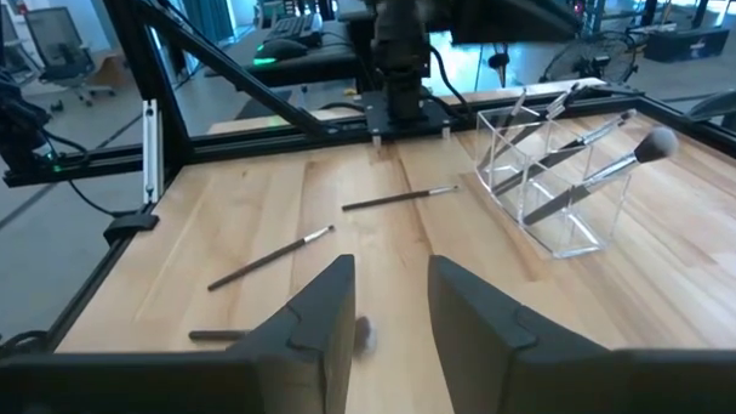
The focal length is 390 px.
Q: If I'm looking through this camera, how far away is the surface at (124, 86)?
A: 417.4 centimeters
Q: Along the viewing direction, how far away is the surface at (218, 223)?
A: 45.5 centimeters
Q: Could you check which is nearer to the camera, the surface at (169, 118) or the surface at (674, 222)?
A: The surface at (674, 222)
